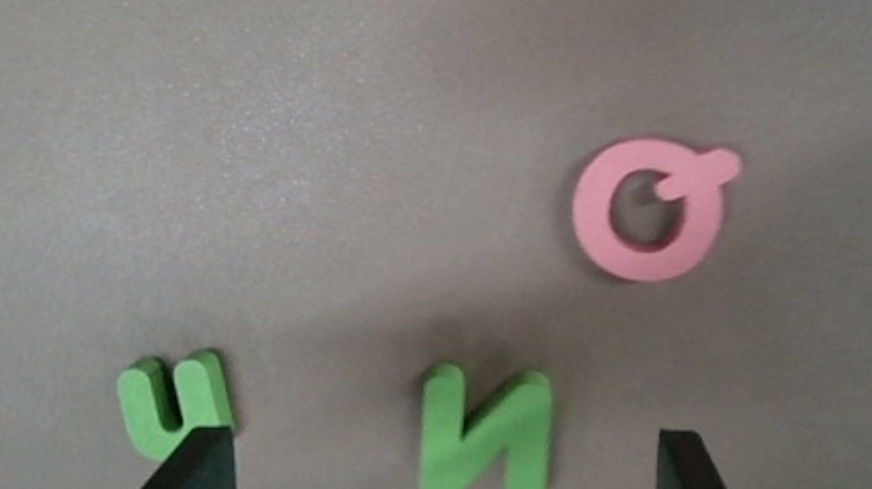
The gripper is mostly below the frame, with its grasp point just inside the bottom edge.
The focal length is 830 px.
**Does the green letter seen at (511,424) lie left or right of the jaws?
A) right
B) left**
A

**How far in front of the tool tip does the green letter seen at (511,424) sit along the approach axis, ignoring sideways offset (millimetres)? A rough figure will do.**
30 millimetres

